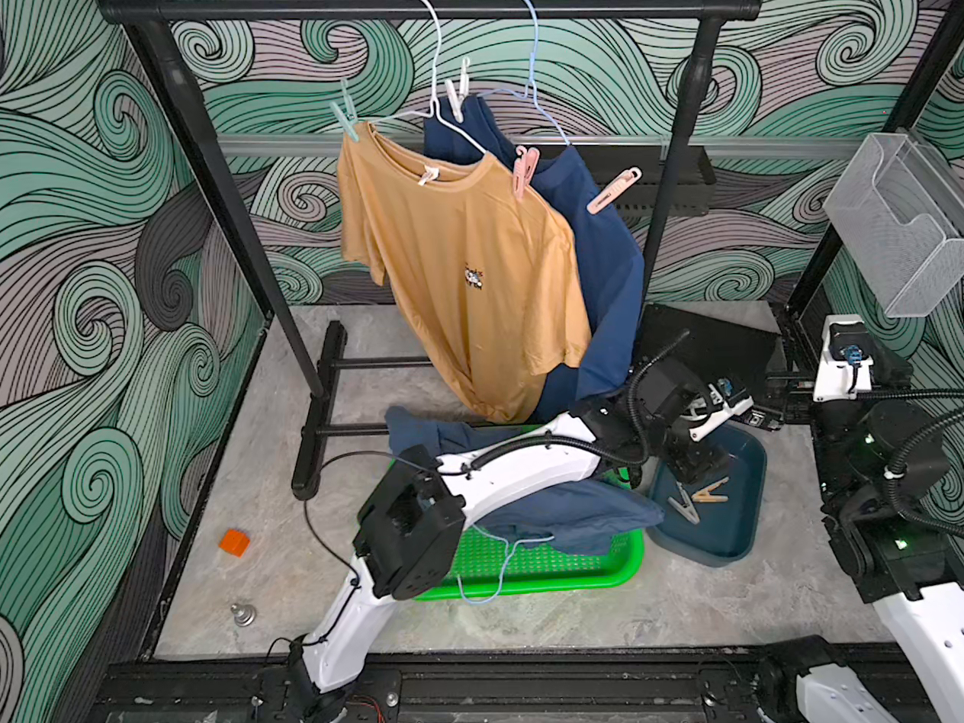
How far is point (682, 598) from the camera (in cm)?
84.0
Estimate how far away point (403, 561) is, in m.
0.51
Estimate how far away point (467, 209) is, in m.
0.69
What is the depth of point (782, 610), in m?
0.83
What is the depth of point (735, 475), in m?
0.97
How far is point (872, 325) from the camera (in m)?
1.03
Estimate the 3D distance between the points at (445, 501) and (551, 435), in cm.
13.4
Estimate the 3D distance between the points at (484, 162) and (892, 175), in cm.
73.6
